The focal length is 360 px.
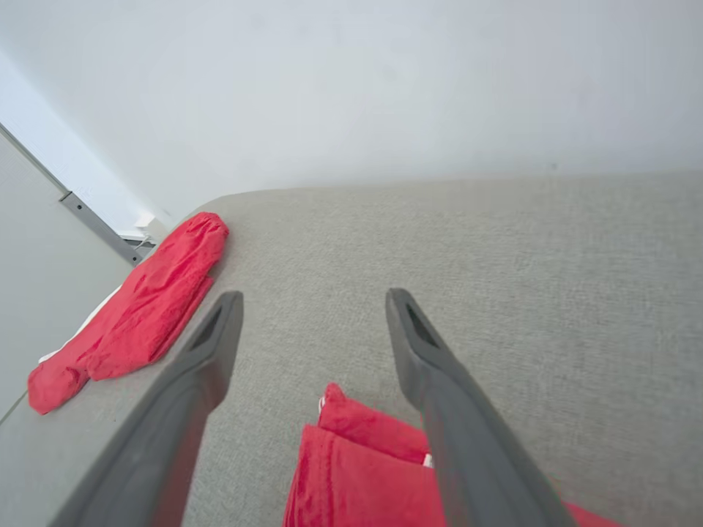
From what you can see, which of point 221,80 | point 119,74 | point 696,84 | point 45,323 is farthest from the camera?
point 45,323

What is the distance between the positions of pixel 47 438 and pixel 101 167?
95.5 centimetres

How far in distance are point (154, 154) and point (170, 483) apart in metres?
0.969

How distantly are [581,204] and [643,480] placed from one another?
0.660ft

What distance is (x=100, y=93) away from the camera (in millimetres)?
780

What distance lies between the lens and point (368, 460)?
0.161m

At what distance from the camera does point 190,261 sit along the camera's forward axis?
38.3cm

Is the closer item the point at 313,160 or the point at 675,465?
the point at 675,465

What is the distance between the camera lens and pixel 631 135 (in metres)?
0.420

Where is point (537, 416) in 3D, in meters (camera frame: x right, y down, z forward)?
(0.098, 0.080, 0.187)

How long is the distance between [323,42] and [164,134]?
18.51 inches

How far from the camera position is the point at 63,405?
354 millimetres

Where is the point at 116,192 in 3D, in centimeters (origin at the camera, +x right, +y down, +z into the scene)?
(-72.6, -22.1, 107.7)

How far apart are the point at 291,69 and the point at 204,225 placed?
10.82 inches

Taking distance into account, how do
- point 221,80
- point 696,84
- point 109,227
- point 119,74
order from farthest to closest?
point 109,227 → point 119,74 → point 221,80 → point 696,84

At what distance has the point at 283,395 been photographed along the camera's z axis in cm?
24.9

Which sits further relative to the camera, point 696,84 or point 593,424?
point 696,84

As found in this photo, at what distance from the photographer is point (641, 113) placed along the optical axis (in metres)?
0.402

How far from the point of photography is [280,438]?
0.748 feet

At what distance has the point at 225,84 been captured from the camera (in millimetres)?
611

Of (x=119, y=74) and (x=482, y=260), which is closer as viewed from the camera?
(x=482, y=260)

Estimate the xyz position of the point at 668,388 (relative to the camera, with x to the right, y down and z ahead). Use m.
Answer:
(0.155, 0.061, 0.176)

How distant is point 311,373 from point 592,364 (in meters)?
0.170
